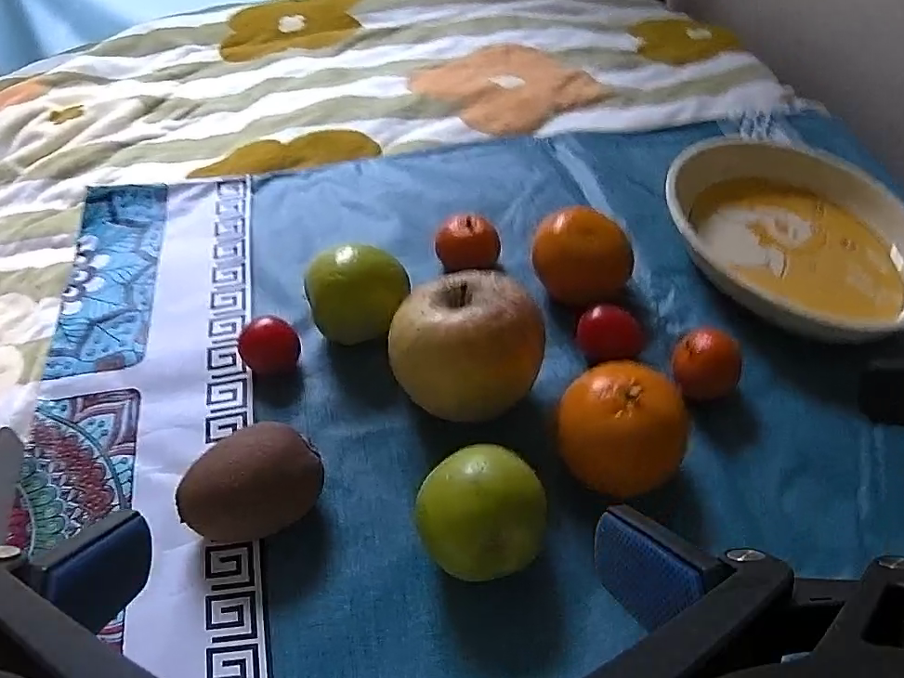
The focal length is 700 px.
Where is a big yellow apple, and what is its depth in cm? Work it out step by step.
Pixel: (466, 346)
Edges: (387, 346), (544, 346)
Size in the image = 544 - 387 = 157 px
Physical size ≈ 7.2 cm
Depth = focal length × physical size / size in the image = 700 × 7.2 / 157 = 32.1 cm
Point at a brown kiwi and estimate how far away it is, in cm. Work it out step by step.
Pixel: (251, 481)
Edges: (185, 524), (315, 450)
Size in the image = √((315 - 185)² + (524 - 450)²) = 150 px
Physical size ≈ 6.5 cm
Depth = focal length × physical size / size in the image = 700 × 6.5 / 150 = 30.3 cm
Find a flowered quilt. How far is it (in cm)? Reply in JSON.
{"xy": [293, 86], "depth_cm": 101.8}
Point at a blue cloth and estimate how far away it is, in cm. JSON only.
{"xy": [460, 644], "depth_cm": 25.9}
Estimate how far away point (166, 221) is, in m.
0.48
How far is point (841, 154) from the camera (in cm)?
47.1
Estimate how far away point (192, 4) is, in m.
1.49
